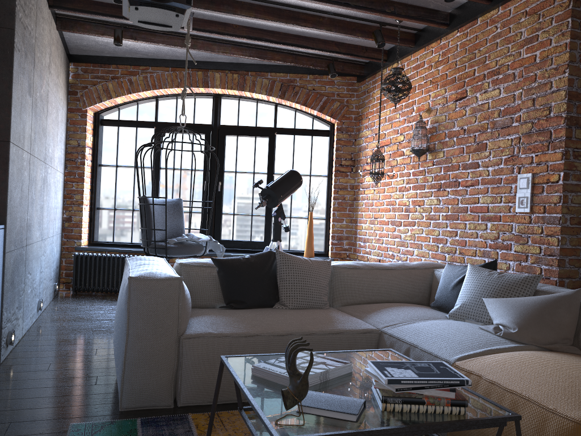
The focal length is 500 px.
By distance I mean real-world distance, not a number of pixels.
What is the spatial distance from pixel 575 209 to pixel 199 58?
4.21 m

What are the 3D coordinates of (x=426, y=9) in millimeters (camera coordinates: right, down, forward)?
(1106, -1719, 4096)

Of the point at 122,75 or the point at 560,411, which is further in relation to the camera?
the point at 122,75

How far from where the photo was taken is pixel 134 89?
579 centimetres

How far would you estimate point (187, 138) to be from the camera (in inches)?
1692

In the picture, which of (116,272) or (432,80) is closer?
(432,80)

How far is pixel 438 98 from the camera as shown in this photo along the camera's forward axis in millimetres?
4345

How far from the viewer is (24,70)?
3319 millimetres

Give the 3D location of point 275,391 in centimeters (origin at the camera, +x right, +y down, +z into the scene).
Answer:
(-5, 54, 160)

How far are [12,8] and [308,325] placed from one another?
8.40ft

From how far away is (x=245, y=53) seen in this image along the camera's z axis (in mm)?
5206

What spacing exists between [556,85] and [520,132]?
0.38m

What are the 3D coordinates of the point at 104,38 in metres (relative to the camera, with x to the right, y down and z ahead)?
(-1.92, -1.89, 5.19)

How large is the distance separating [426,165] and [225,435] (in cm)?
308

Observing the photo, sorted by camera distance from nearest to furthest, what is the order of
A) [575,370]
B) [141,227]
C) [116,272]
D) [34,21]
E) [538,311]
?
[575,370] < [538,311] < [34,21] < [141,227] < [116,272]

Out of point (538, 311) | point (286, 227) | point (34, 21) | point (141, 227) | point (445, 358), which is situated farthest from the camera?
point (286, 227)

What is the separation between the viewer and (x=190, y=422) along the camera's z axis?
2.29 metres

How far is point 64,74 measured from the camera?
213 inches

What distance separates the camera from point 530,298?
8.50 ft

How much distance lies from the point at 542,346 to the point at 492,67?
2210 mm

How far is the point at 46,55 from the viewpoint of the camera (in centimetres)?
418

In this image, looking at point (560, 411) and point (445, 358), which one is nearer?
point (560, 411)

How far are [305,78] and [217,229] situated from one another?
2.07 m
